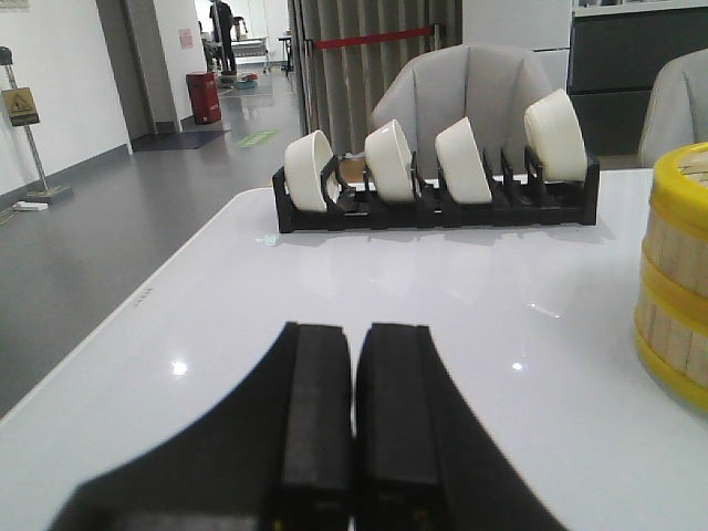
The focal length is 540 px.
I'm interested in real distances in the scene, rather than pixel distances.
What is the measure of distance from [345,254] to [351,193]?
0.541 ft

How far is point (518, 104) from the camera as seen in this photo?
1411 mm

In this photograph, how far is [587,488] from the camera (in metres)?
0.314

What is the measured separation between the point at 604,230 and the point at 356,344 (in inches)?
14.28

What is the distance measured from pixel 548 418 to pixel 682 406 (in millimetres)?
90

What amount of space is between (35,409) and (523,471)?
364 mm

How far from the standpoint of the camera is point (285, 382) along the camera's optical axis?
3.82 inches

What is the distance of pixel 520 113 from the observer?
1.407 m

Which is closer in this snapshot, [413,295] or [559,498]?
[559,498]

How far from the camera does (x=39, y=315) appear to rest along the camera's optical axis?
2318mm

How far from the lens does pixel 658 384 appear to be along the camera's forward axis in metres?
0.389

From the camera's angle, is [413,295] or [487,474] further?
[413,295]

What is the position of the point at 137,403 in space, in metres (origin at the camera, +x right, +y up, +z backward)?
(-0.168, -0.126, -0.423)

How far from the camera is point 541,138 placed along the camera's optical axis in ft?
2.155

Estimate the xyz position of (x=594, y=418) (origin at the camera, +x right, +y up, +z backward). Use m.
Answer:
(0.160, -0.119, -0.365)

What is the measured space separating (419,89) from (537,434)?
1.274 m

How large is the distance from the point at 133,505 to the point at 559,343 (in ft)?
1.419

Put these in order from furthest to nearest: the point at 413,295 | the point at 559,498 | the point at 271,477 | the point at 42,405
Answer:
the point at 413,295 > the point at 42,405 > the point at 559,498 > the point at 271,477

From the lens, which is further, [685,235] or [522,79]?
[522,79]

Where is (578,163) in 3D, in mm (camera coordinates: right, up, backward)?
(265, 92, -647)

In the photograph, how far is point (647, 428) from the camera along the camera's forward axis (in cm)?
35.2

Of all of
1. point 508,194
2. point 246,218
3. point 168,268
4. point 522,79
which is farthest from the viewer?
point 522,79

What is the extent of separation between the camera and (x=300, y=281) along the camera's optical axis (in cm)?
59.5
